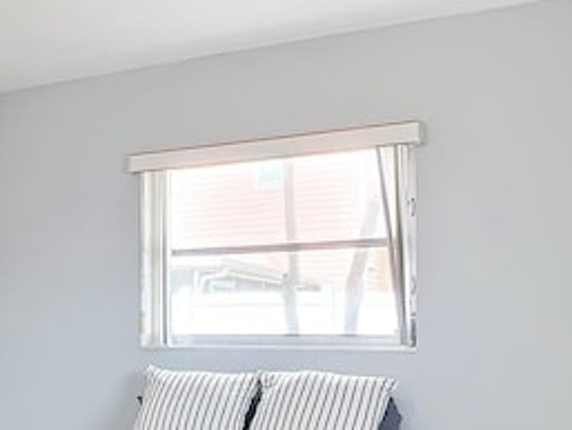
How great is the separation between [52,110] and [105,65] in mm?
442

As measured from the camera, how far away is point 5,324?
3924 millimetres

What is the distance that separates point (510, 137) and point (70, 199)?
213 cm

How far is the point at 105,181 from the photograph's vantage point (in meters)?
3.85

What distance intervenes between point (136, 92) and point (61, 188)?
2.10 feet

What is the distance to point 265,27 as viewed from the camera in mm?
3423

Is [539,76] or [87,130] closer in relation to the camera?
[539,76]

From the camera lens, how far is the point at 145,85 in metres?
3.84

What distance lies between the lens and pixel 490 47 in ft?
10.9

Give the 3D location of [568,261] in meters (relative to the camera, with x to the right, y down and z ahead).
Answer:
(1.07, 0.20, 3.10)

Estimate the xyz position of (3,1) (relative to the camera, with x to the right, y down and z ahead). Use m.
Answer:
(-1.13, -0.84, 3.01)

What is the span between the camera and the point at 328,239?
3499 millimetres

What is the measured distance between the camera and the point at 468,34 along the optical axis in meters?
3.35

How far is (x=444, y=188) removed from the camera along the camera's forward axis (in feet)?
10.8

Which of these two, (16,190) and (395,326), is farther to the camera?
(16,190)

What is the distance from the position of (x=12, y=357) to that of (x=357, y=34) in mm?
2366

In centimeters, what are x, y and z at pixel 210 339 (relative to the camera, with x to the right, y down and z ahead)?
(-38, 61, 364)

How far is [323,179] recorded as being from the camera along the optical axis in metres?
3.53

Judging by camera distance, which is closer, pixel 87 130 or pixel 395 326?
pixel 395 326

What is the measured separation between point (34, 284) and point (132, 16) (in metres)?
1.52

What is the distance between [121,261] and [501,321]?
180 centimetres
